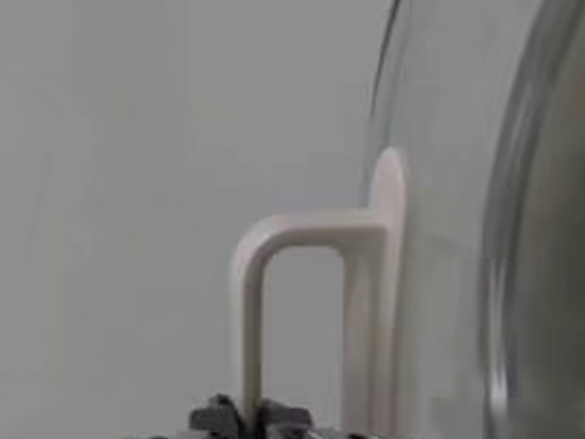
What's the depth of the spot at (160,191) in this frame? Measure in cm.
50.6 cm
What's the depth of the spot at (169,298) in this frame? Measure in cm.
51.3 cm
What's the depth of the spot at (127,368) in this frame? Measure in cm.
51.3 cm
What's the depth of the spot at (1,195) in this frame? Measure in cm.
50.0 cm
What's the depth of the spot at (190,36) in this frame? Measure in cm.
50.2 cm
